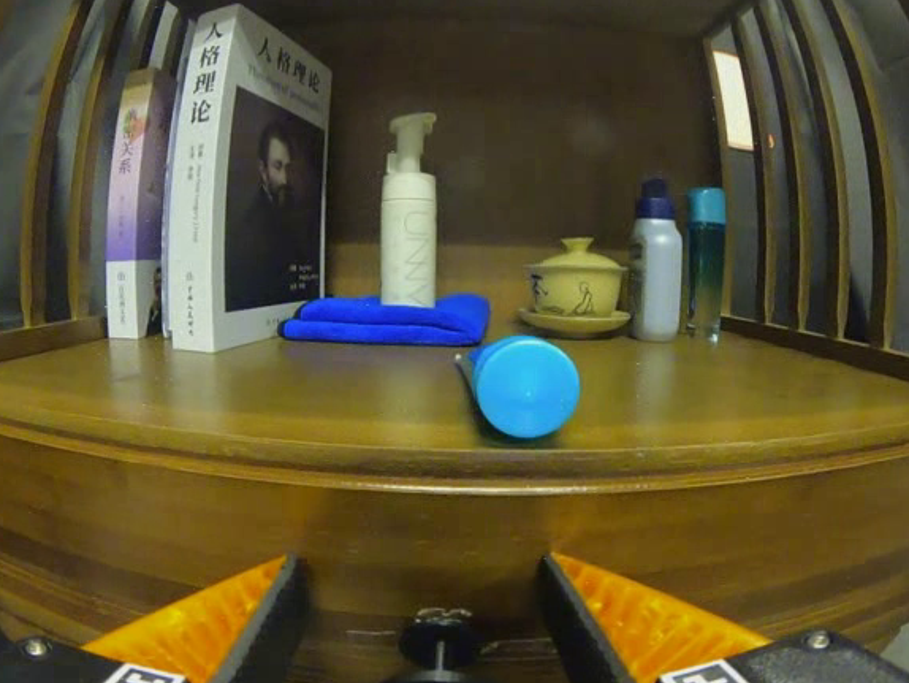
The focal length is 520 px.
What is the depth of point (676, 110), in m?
0.450
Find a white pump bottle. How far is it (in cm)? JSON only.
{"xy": [412, 186], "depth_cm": 38.4}
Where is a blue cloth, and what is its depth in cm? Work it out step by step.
Position in the image: (334, 320)
Endpoints: (287, 320), (488, 320)
Span in the image = 488 - 287 = 201 px
True span ≈ 14.1 cm
Distance from the camera = focal length * true span / span in the image = 520 * 14.1 / 201 = 36.5 cm
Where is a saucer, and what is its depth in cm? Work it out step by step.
Position in the image: (574, 325)
Endpoints: (526, 322), (624, 324)
Span in the image = sqrt((624 - 526)^2 + (324 - 322)^2) = 98 px
True span ≈ 7.6 cm
Distance from the camera = focal length * true span / span in the image = 520 * 7.6 / 98 = 40.3 cm
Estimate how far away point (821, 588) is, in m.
0.138
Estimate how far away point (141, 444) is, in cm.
15.0
